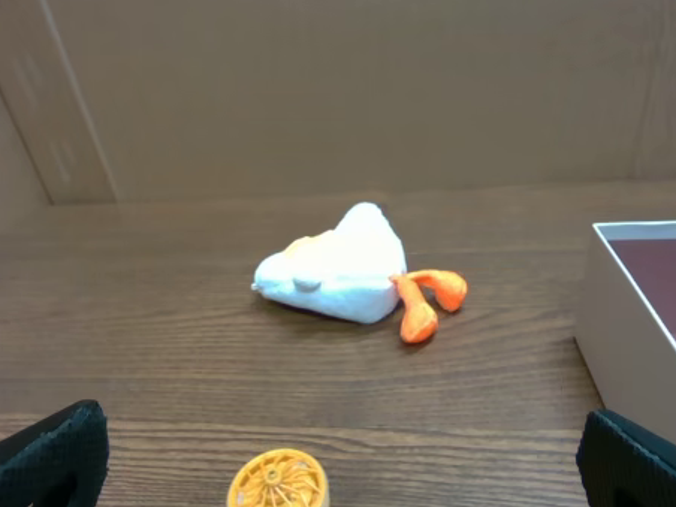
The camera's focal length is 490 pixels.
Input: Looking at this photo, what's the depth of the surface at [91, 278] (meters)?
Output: Roughly 0.500 meters.
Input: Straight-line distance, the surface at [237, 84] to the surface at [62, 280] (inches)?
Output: Somewhere around 11.4 inches.
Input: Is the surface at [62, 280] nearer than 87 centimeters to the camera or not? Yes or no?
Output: Yes
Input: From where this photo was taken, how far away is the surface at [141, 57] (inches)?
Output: It's about 22.6 inches away.
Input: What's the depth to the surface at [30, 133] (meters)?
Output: 0.646 meters, roughly.
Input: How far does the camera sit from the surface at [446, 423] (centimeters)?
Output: 29.5 centimeters.
